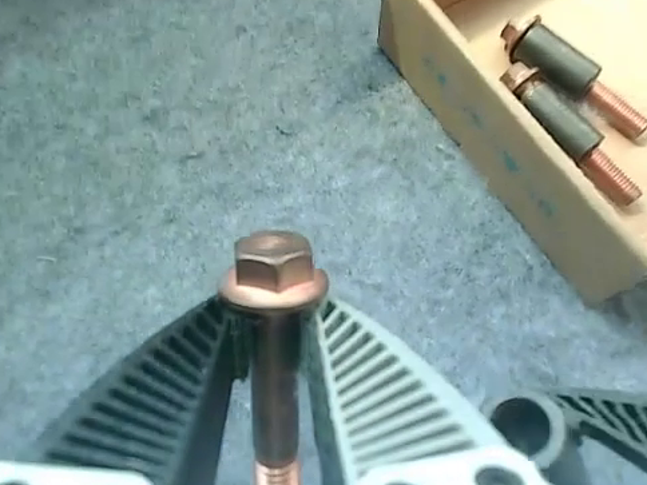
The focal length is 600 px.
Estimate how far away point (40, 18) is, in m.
0.313
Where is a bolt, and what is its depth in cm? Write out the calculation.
Position in the image: (576, 136)
Opposite edges: (512, 65), (634, 201)
Span in pixels = sqrt((634 - 512)^2 + (201 - 65)^2) = 183 px
Real span: about 7.5 cm
Depth = focal length * real span / span in pixels = 600 * 7.5 / 183 = 24.6 cm
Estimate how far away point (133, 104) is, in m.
0.290
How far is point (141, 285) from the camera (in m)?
0.255
